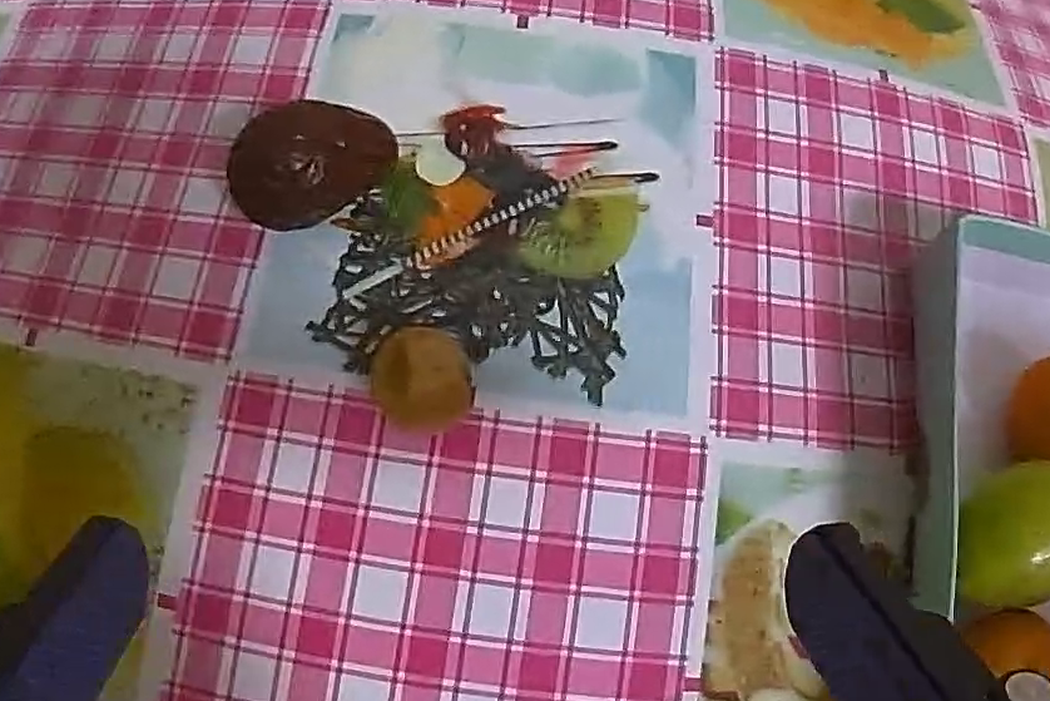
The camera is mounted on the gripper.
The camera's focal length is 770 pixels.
Would the green fruit at pixel <1028, 538> sit on the right once the photo is rotated through 180 degrees?
a. yes
b. no
b
If the camera were level and pointing due south, would the dark brown wrinkled fruit at pixel <305, 158> be toward the east or west?
a. east
b. west
a
Going to the green fruit at pixel <1028, 538> after the dark brown wrinkled fruit at pixel <305, 158>, would the gripper head left or right?
a. right
b. left
a
